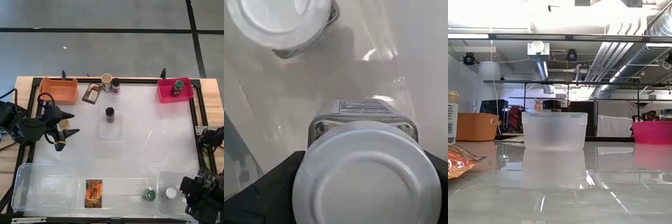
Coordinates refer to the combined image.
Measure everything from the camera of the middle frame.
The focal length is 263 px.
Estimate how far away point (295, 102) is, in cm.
23.7
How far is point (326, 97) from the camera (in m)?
0.24
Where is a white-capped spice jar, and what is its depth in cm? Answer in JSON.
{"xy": [366, 189], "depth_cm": 7.8}
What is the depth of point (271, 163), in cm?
25.3
